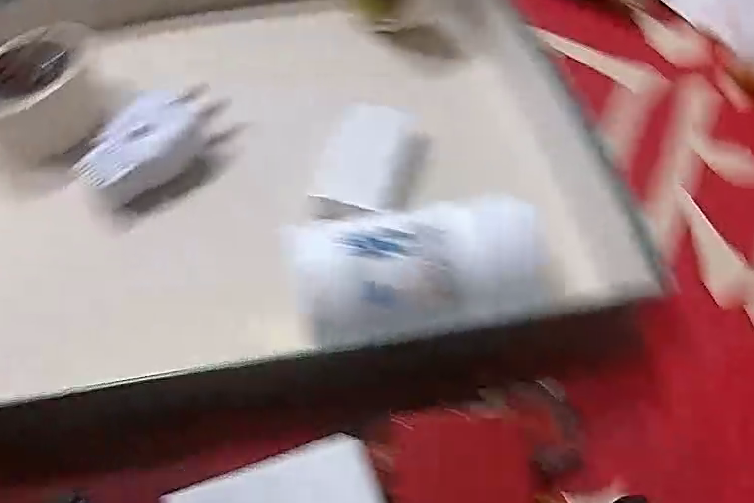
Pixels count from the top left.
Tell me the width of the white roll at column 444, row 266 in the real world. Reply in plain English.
Something like 1.2 inches.
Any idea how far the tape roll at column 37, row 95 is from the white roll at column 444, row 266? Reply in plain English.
Around 6.1 inches, point to point.
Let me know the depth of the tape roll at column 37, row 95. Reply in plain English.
I'd say 7.3 inches.
